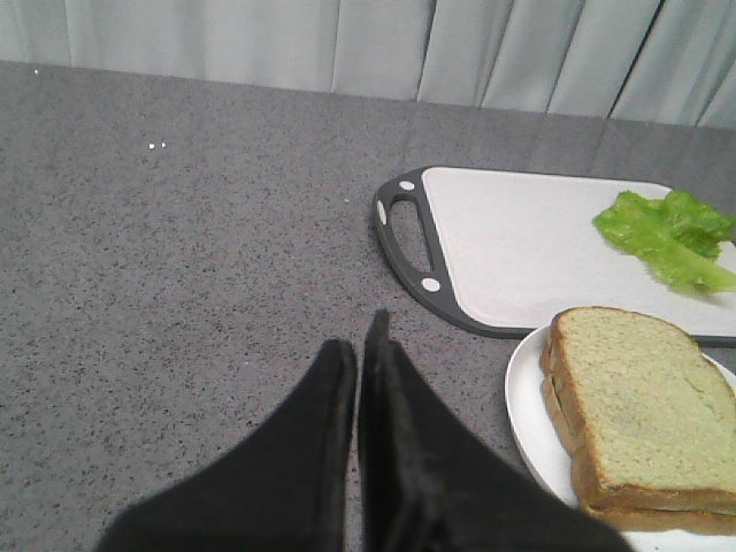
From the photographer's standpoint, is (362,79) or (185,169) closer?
(185,169)

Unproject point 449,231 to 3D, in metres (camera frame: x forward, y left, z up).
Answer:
(0.515, -0.073, 0.017)

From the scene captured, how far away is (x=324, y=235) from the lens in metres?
0.49

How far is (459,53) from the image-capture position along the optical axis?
0.72m

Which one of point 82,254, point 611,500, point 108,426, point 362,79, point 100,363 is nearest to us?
point 611,500

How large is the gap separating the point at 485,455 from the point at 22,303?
403 millimetres

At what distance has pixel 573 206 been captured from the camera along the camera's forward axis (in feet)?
1.91

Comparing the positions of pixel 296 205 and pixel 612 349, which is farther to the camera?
pixel 296 205

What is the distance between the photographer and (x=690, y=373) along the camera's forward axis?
36.6cm

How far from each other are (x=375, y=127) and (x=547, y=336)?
360mm

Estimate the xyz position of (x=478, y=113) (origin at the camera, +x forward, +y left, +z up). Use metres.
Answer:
(0.751, -0.146, 0.182)

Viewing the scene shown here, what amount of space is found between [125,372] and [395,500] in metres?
0.32

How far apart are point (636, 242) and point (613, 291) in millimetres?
75

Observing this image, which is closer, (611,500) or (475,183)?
(611,500)

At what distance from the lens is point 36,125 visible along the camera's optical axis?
0.57m

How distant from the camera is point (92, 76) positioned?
67.7 centimetres

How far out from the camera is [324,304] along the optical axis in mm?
427

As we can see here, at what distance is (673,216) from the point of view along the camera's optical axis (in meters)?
0.55

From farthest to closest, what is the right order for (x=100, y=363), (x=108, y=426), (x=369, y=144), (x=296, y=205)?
(x=369, y=144) > (x=296, y=205) > (x=100, y=363) > (x=108, y=426)

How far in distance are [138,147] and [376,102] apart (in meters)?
0.30

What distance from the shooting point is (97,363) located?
35.9 cm

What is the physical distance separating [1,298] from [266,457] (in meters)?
0.40

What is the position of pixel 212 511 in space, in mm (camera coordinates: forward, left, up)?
(58, 16, -27)
